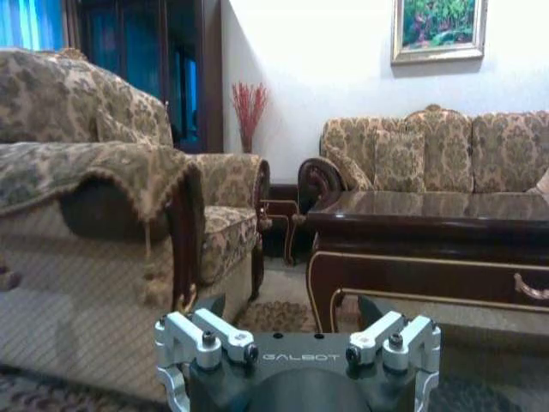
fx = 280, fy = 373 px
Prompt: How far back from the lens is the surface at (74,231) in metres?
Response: 0.8

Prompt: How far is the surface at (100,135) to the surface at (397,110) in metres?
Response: 2.5

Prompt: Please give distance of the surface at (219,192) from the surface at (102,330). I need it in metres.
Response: 0.8

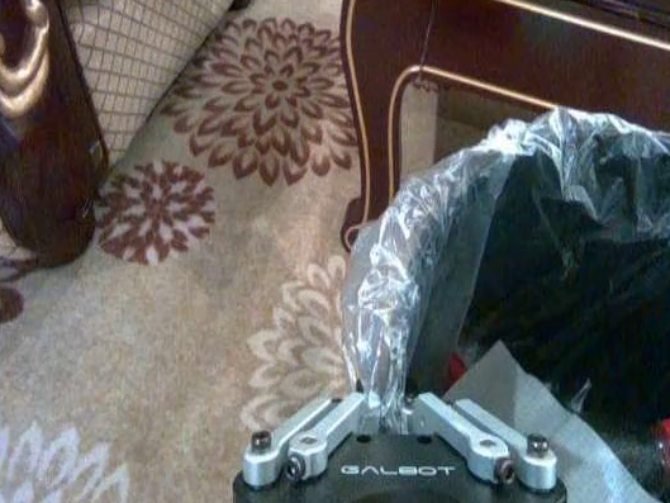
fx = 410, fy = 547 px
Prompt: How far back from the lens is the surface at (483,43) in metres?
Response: 0.5

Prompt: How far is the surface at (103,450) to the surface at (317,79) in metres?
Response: 0.8

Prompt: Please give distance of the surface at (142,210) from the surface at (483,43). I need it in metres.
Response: 0.6

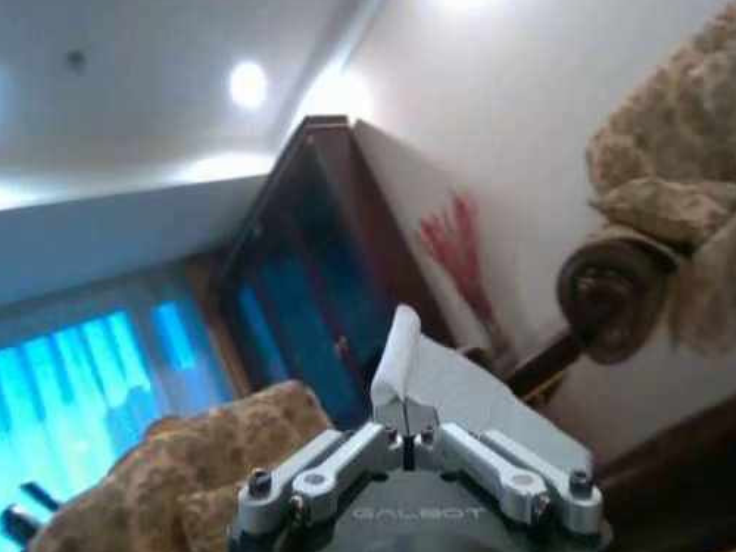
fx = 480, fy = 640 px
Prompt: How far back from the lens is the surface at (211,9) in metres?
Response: 2.6

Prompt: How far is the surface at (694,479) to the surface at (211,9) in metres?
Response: 2.7

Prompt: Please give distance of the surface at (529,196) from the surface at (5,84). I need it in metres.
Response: 2.6

